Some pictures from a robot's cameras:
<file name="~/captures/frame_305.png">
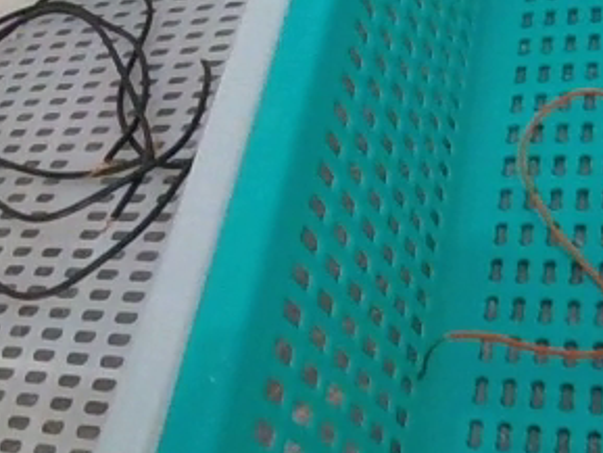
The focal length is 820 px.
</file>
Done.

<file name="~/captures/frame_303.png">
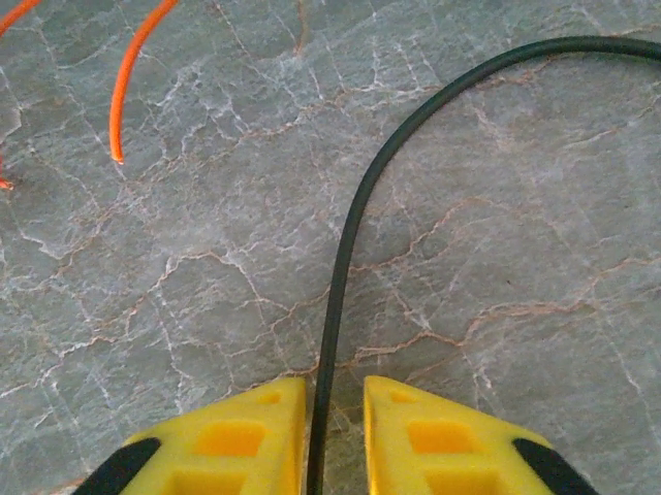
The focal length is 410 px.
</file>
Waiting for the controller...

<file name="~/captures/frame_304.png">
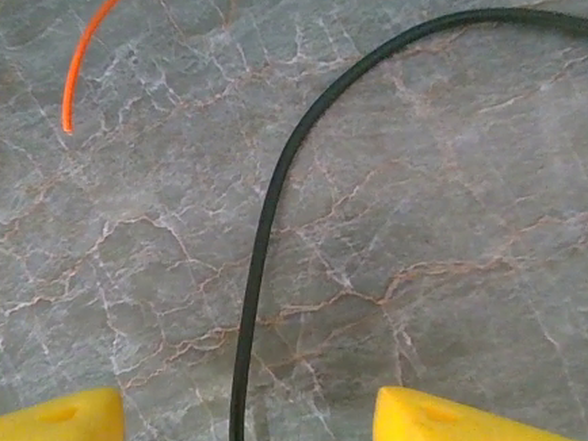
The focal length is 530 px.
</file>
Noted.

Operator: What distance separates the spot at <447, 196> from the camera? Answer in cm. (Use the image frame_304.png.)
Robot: Estimated at 13 cm.
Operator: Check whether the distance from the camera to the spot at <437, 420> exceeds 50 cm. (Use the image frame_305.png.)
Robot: No.
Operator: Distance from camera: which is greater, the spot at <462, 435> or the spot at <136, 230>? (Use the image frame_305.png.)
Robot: That would be the spot at <136, 230>.
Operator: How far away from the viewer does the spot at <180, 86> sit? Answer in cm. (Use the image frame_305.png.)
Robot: Somewhere near 38 cm.
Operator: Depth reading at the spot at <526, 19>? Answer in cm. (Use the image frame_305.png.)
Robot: Its depth is about 35 cm.
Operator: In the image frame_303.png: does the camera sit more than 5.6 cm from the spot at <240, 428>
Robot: Yes.
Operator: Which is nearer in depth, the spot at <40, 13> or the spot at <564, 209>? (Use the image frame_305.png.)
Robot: The closer one is the spot at <564, 209>.
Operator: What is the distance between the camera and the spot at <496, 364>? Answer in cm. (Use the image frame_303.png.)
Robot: The camera is 9 cm from the spot at <496, 364>.
